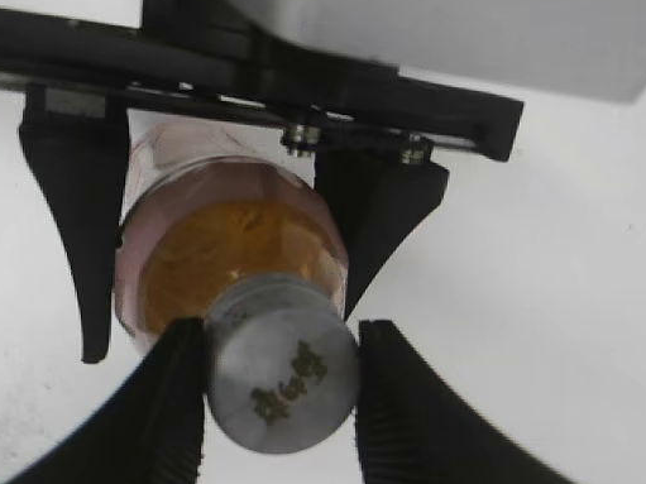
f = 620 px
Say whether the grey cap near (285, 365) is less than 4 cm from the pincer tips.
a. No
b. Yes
b.

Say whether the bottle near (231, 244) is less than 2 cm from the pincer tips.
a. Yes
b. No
b.

